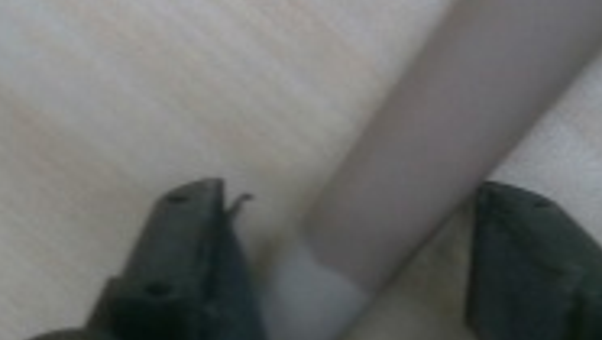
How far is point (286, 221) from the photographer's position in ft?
0.387

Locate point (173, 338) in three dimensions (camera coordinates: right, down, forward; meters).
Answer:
(-0.013, 0.017, 0.069)

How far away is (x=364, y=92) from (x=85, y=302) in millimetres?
59

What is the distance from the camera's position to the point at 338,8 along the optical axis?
0.385 ft

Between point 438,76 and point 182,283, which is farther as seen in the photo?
point 438,76

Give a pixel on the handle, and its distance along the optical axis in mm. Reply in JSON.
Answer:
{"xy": [551, 11], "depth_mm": 108}

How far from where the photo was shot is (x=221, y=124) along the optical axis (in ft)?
0.386

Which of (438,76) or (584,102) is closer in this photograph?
(438,76)

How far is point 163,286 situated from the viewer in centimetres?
7.1

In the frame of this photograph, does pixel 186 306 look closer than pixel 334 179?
Yes

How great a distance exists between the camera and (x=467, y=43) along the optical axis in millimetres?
98

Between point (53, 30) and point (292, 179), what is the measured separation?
0.047 meters

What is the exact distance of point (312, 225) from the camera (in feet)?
0.377

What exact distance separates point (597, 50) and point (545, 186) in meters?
0.023

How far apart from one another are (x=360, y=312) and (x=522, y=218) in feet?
0.121

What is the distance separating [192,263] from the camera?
0.246ft

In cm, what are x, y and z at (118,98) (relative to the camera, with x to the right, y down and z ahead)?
(-3.1, -1.2, 11.7)

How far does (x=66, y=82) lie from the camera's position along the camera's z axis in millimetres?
117
